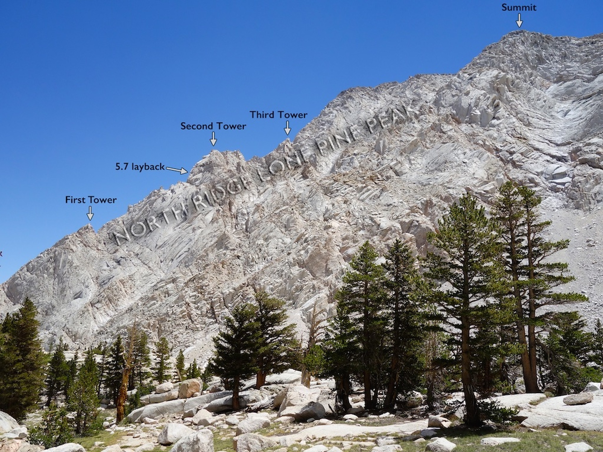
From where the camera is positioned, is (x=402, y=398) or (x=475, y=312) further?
(x=402, y=398)

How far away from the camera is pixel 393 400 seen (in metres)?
24.3

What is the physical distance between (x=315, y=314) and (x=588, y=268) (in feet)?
194

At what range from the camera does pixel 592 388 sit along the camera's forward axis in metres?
21.8

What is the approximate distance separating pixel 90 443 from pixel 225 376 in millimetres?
9729

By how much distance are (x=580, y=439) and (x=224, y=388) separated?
94.8 feet

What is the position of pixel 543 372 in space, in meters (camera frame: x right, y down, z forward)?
(20.88, 12.68, 34.53)

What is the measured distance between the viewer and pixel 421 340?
24453mm

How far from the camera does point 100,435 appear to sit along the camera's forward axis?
25016 mm

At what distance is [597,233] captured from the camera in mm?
78375

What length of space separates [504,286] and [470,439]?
6.84 metres

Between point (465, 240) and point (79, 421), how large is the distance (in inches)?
1026

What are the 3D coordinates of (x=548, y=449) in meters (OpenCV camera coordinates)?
(7.84, 7.08, 12.70)

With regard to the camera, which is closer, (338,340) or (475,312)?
(475,312)

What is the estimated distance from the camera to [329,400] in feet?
81.0

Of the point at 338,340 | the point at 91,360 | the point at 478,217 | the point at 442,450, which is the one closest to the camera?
the point at 442,450

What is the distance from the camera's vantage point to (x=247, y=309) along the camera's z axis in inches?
1308

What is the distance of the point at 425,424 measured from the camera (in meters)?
18.4

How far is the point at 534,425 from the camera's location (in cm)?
1630

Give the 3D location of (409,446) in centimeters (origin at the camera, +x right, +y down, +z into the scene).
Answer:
(379, 773, 1402)

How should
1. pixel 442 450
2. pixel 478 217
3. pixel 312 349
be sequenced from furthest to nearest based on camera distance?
pixel 312 349, pixel 478 217, pixel 442 450

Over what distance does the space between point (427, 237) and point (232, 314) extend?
18.9 m

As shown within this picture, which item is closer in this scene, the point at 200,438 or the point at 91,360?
the point at 200,438
